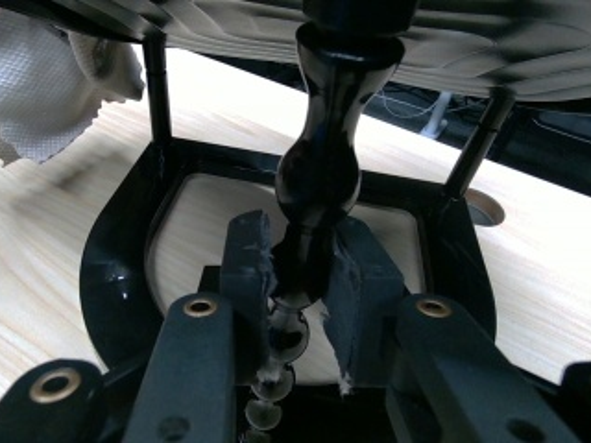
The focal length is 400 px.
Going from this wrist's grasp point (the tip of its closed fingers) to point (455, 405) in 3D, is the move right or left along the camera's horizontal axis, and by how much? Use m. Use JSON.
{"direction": "right", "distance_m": 0.022}

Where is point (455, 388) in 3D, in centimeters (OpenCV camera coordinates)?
(2.1, 2.2, 5.5)

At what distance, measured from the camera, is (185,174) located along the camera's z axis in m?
0.328

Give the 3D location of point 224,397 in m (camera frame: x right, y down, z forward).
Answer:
(-0.009, 0.023, 0.052)

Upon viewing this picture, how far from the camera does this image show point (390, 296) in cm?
7.9

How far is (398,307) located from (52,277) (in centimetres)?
23.8

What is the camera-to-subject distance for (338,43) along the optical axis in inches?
2.64

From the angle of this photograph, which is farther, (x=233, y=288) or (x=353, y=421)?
(x=353, y=421)

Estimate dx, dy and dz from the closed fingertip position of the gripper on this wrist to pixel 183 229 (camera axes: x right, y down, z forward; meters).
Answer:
(-0.080, 0.000, 0.172)

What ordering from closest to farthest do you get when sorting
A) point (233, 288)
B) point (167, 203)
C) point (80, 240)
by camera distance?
point (233, 288), point (80, 240), point (167, 203)

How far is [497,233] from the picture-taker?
1.100 ft

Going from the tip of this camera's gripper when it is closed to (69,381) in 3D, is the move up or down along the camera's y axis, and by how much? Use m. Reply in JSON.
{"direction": "down", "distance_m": 0.017}

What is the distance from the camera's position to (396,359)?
2.93 inches

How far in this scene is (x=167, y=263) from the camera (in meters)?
0.262

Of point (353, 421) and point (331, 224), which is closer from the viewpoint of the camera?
point (331, 224)

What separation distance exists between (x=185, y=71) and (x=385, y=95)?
161.7cm

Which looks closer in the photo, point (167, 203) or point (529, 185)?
point (167, 203)

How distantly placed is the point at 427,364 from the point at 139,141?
1.143 ft

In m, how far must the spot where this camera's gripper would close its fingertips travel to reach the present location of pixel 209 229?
0.187

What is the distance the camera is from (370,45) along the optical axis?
0.067 m

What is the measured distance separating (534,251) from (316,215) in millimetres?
300

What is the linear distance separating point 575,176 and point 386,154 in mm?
1570

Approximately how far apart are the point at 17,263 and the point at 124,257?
0.070 metres

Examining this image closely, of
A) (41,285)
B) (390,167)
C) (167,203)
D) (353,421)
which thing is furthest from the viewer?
(390,167)

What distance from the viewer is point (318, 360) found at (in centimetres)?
22.9

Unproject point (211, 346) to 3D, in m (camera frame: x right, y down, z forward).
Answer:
(-0.013, 0.019, 0.061)

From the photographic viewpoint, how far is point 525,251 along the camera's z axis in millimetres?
323
